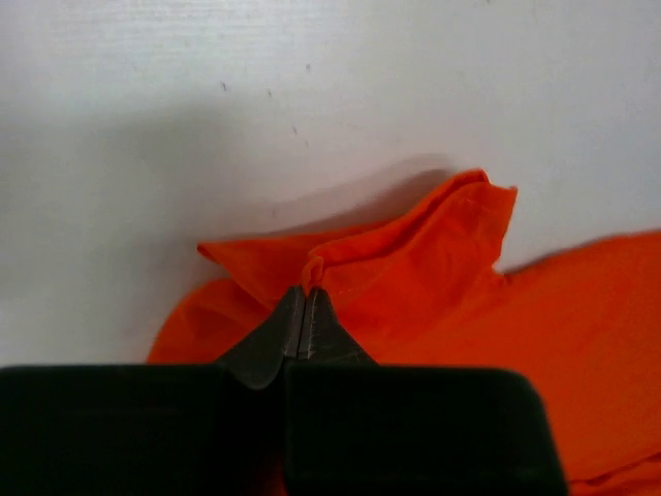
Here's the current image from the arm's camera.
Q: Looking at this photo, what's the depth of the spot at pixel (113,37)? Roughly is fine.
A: Roughly 0.15 m.
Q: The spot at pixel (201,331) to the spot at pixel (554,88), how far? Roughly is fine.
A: Just about 0.22 m.
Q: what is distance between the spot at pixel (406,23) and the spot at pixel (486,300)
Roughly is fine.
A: Best guess: 0.17 m.
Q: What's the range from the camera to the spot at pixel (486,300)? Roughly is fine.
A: Roughly 0.26 m from the viewpoint.
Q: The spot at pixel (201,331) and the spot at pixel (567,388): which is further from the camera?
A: The spot at pixel (567,388) is further away.
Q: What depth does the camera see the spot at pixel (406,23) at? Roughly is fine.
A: I'd estimate 0.18 m.
